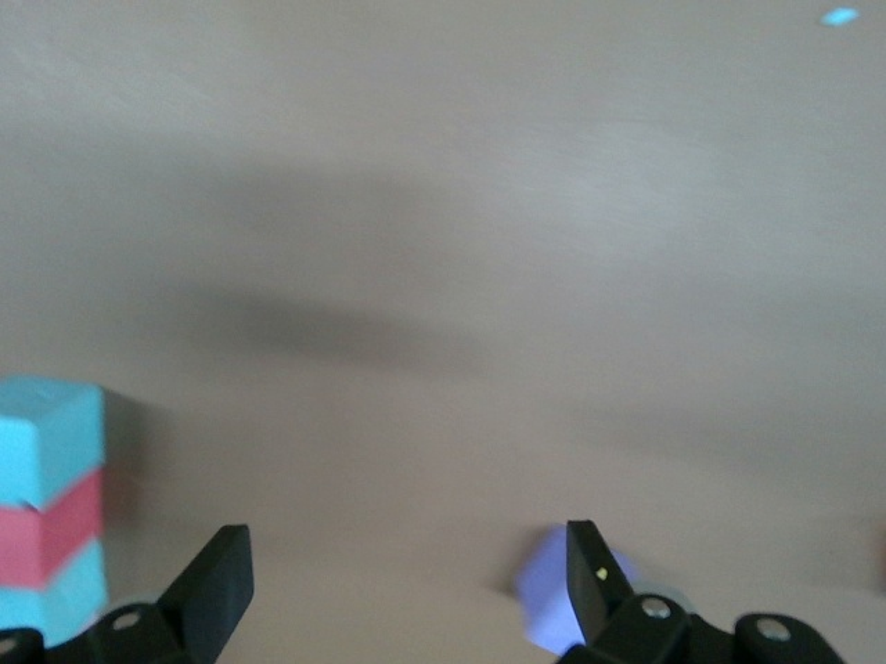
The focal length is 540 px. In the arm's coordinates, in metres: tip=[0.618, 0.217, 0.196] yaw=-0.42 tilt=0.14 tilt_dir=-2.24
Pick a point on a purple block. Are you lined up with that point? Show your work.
Purple block: pixel (554, 609)
Going straight down, the gripper lands at: (436, 349)
Gap right in the image ~ 0.076 m
Gap up in the image ~ -0.162 m
Image right, in the arm's axes = (cos(yaw), sin(yaw)) = (cos(-0.42), sin(-0.42)) = (0.913, -0.408)
Image up, in the arm's axes = (-sin(yaw), cos(yaw)) = (0.408, 0.913)
Move = gap right * image right + gap up * image up = 0.076 * (0.913, -0.408) + (-0.162) * (0.408, 0.913) = (0.003, -0.179) m
Goal = tip + move = (0.618, 0.217) + (0.003, -0.179) = (0.621, 0.038) m
Distance to move = sqrt(0.003**2 + (-0.179)**2) = 0.179 m
Lined up (within 0.02 m)? 0.179 >= 0.02, so no
